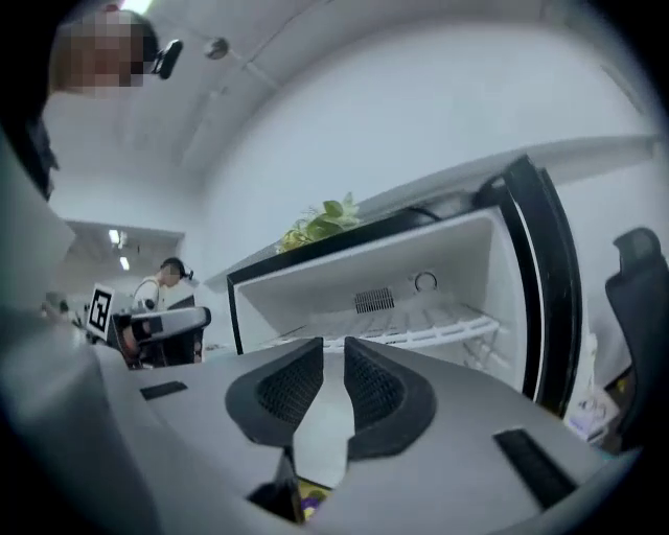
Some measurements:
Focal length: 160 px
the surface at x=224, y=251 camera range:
121.4 centimeters
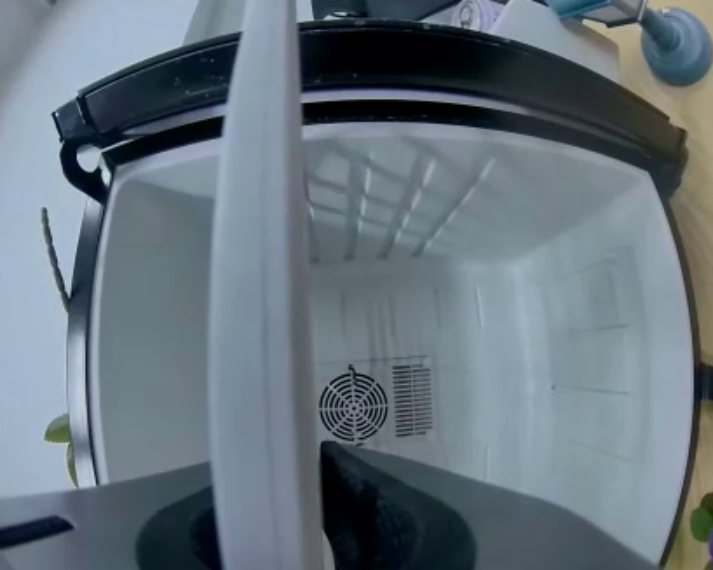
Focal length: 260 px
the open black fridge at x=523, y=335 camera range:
31.8 centimeters
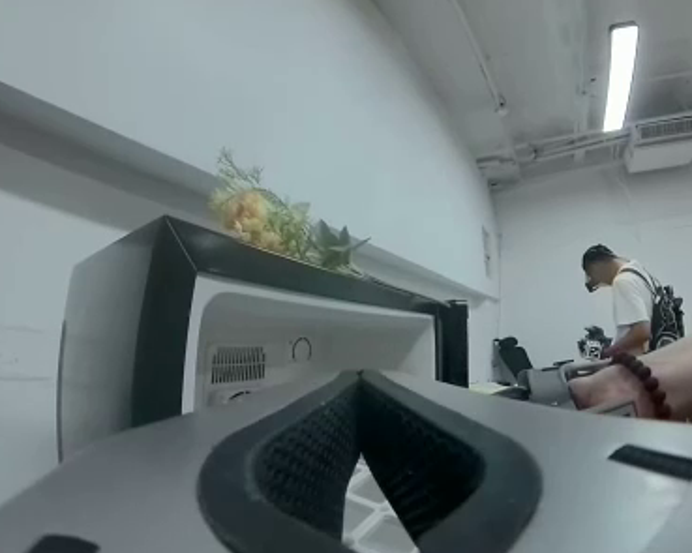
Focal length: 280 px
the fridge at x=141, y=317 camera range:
10.1 centimeters
